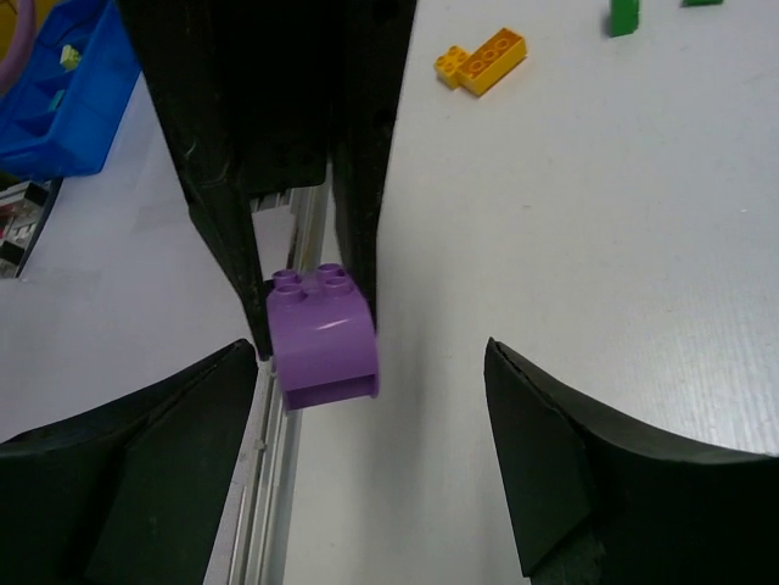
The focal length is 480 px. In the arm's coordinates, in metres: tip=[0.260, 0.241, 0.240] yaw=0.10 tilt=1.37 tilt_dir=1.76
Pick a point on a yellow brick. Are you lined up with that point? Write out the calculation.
Yellow brick: at (504, 51)
Where the gripper would land if lowered straight down: (370, 353)
Gap right in the picture ≈ 0.045 m
Gap up in the picture ≈ 0.372 m
Picture right, in the arm's axes = (cos(yaw), sin(yaw)) = (cos(0.10), sin(0.10)) = (0.995, 0.100)
Picture up, in the arm's axes = (-sin(yaw), cos(yaw)) = (-0.100, 0.995)
Move = gap right · picture right + gap up · picture up = 0.045 · (0.995, 0.100) + 0.372 · (-0.100, 0.995) = (0.008, 0.375) m
New position = tip + move = (0.260, 0.241) + (0.008, 0.375) = (0.268, 0.616) m
Distance to move = √(0.008² + 0.375²) = 0.375 m
Lined up (within 0.02 m)? 0.375 ≥ 0.02, so no
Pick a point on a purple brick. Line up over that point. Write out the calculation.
Purple brick: at (323, 335)
Where the gripper would land if lowered straight down: (370, 353)
Gap right in the picture ≈ -0.013 m
Gap up in the picture ≈ 0.004 m
Picture right, in the arm's axes = (cos(yaw), sin(yaw)) = (cos(0.10), sin(0.10)) = (0.995, 0.100)
Picture up, in the arm's axes = (-sin(yaw), cos(yaw)) = (-0.100, 0.995)
Move = gap right · picture right + gap up · picture up = -0.013 · (0.995, 0.100) + 0.004 · (-0.100, 0.995) = (-0.013, 0.003) m
New position = tip + move = (0.260, 0.241) + (-0.013, 0.003) = (0.247, 0.244) m
Distance to move = √((-0.013)² + 0.003²) = 0.013 m
Already lined up (within 0.02 m)? 0.013 < 0.02, so yes
